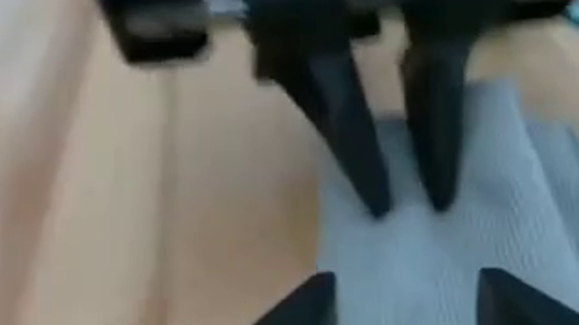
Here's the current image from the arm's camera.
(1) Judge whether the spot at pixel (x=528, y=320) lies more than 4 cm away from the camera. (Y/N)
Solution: Y
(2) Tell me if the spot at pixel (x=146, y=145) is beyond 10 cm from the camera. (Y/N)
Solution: Y
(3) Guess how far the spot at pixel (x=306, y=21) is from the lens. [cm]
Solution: 20.0 cm
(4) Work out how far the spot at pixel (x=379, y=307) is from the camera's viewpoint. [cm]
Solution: 16.7 cm
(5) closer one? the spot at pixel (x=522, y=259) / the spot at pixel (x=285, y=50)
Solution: the spot at pixel (x=522, y=259)
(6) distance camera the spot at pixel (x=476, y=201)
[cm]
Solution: 19.1 cm
